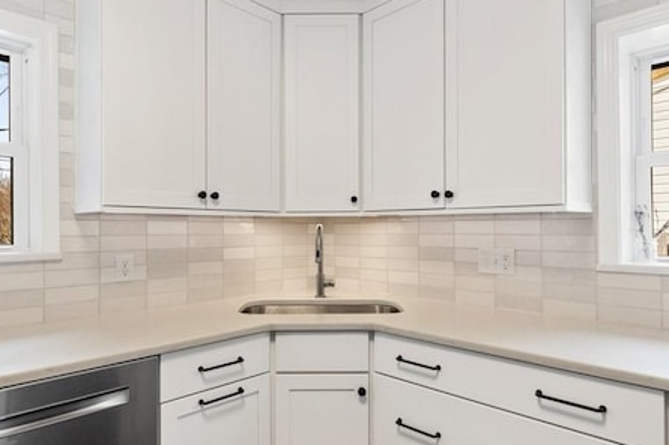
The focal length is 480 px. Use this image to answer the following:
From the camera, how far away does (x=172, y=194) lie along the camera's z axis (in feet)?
6.19

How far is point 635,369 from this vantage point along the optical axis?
123 cm

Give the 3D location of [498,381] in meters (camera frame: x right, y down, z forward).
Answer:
(0.50, 0.49, 1.48)

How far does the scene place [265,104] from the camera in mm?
2232

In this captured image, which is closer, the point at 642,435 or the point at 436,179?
the point at 642,435

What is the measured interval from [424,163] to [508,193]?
40cm

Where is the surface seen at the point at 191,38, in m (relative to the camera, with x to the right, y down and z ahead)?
(-0.59, -0.76, 1.96)

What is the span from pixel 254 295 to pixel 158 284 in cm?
56

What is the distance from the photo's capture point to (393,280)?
101 inches

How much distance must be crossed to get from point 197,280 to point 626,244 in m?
1.83

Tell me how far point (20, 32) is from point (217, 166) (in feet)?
2.77

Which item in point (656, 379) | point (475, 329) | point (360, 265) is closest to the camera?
point (656, 379)

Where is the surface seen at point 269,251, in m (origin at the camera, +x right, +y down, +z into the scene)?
(-0.36, 0.16, 2.65)

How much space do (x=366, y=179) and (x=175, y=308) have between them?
106 cm

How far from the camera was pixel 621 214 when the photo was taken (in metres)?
1.80

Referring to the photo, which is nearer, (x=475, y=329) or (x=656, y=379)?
(x=656, y=379)

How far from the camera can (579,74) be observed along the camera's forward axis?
1779 mm

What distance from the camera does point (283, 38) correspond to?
2.32m

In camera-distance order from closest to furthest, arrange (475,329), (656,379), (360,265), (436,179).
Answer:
(656,379) < (475,329) < (436,179) < (360,265)

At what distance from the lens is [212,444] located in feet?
5.31

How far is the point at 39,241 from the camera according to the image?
5.82 feet

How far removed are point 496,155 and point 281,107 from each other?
103 cm

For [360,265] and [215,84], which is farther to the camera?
[360,265]
